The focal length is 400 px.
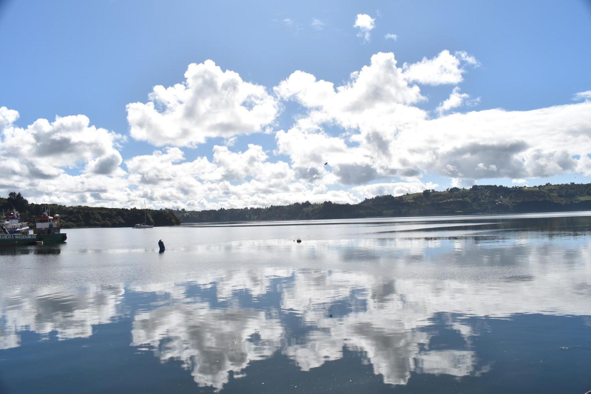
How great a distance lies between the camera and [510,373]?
605 inches

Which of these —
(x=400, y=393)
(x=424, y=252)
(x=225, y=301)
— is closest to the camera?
(x=400, y=393)

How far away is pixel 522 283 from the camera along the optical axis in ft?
108

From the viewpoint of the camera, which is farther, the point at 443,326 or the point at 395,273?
the point at 395,273

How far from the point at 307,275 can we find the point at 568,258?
31154 millimetres

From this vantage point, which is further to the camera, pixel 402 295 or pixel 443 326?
pixel 402 295

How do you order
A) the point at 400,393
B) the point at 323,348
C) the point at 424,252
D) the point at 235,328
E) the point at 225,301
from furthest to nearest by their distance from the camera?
the point at 424,252, the point at 225,301, the point at 235,328, the point at 323,348, the point at 400,393

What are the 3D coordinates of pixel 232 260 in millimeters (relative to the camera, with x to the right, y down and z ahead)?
(-9547, 9569, 60750)

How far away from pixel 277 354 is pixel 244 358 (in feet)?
4.82

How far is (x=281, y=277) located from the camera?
136ft

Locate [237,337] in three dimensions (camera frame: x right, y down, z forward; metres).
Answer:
(-2.95, 7.20, 20.61)

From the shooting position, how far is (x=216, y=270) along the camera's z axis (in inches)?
1919

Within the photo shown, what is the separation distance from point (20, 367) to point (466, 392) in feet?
60.1

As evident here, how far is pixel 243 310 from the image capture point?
26.6 metres

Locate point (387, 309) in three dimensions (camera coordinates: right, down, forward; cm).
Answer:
(586, 714, 2559)

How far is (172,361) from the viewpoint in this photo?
17.7 metres

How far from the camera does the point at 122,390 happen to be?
14984mm

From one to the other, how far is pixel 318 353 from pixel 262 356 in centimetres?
250

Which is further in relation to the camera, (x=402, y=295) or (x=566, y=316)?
(x=402, y=295)

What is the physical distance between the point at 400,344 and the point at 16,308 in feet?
89.8

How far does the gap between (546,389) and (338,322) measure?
35.2ft

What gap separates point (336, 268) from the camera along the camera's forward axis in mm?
46906

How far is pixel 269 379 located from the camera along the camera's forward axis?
1552cm
